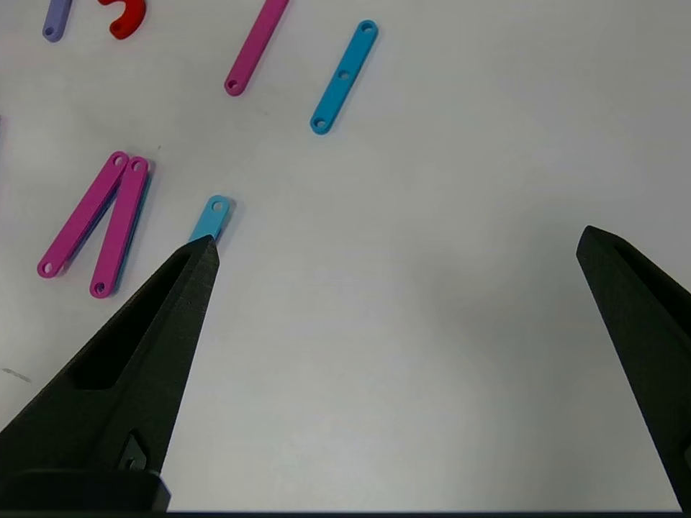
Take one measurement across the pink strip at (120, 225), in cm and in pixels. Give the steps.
Actual size ≈ 13.0 cm
Opposite edges: (99, 298), (141, 157)
Apparent size = sqrt((141 - 99)^2 + (298 - 157)^2) = 147 px
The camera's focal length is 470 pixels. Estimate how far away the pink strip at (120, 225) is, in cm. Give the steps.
Distance = focal length * actual size / apparent size = 470 * 13.0 / 147 = 41.6 cm
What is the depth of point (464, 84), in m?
0.402
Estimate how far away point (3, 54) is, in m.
0.487
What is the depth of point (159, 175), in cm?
42.4
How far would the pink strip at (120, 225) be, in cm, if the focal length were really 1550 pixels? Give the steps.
Distance = focal length * actual size / apparent size = 1550 * 13.0 / 147 = 137.1 cm
